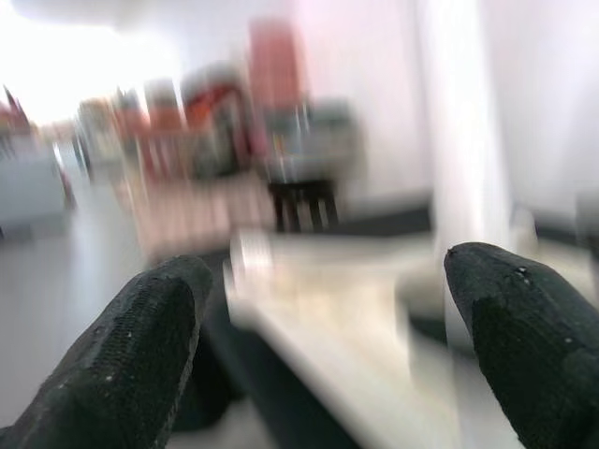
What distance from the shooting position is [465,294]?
8.4 centimetres

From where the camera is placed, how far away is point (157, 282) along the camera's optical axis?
0.078m

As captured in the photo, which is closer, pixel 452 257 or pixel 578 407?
pixel 578 407

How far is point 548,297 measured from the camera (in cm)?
6.9

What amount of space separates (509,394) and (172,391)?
0.208 ft

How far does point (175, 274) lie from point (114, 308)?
14mm

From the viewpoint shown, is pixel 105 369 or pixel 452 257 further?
pixel 452 257

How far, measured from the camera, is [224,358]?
46.3 centimetres

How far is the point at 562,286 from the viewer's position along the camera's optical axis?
0.234 ft

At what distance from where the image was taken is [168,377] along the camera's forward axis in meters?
0.071

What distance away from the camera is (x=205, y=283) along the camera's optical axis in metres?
0.096

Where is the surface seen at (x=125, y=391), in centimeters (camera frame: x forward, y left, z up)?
(6.0, 2.8, -2.6)

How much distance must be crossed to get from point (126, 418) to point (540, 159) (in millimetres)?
1026

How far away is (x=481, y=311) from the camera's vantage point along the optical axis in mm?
79

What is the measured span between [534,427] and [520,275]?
0.027 meters

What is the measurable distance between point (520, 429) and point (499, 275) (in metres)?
0.028

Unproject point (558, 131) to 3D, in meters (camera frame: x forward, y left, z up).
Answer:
(0.856, -0.571, 0.213)

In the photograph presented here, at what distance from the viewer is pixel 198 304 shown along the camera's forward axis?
0.291 feet

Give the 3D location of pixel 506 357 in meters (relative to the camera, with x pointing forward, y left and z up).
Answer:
(0.074, -0.039, -0.026)
